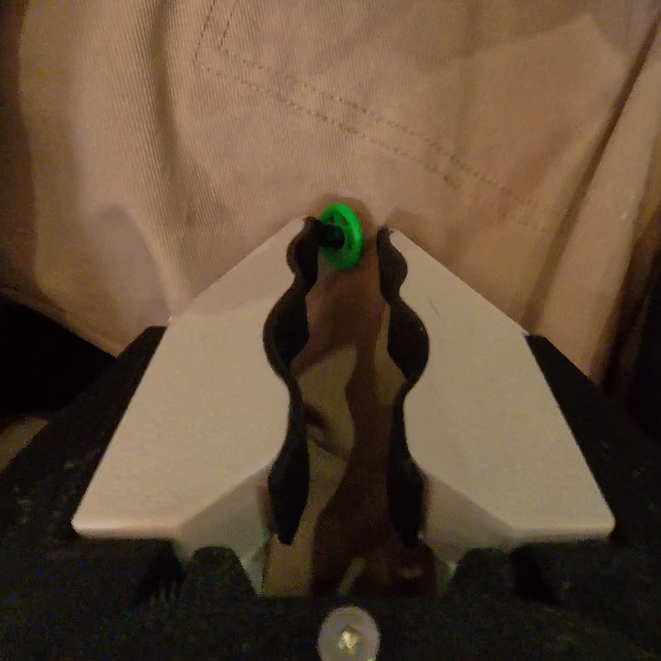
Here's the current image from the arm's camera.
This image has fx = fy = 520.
Operator: What is the Euclidean distance between the point at [345, 587] and the point at [112, 379] (millimeters)? Tell me briefly.
Robot: That's roughly 86mm.
Operator: From the camera, how far is the point at [345, 587] (millimeters)? Tell me briefly.
Robot: The depth is 139mm.
Operator: For this photo, is the point at [218, 436] or the point at [84, 88] closer to the camera? Tell me briefly.
Robot: That would be the point at [218, 436].
Operator: which one closer to camera, the point at [451, 17] or the point at [112, 379]? Tell me briefly.
Robot: Should be the point at [112, 379].
